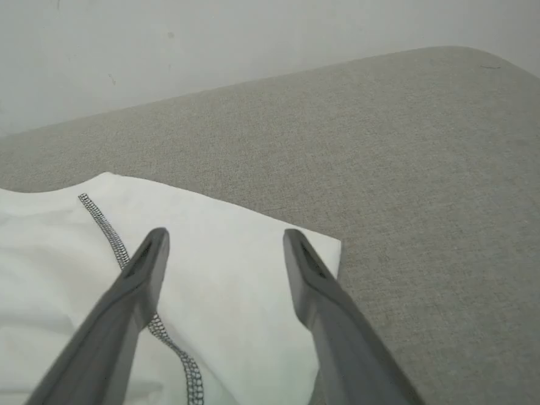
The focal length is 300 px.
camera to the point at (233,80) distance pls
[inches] 22.2
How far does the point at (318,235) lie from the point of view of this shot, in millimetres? 215
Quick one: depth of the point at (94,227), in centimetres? 20.8
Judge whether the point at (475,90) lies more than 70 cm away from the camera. No
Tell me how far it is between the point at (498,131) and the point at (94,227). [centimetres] 35.6
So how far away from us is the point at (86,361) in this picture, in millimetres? 57
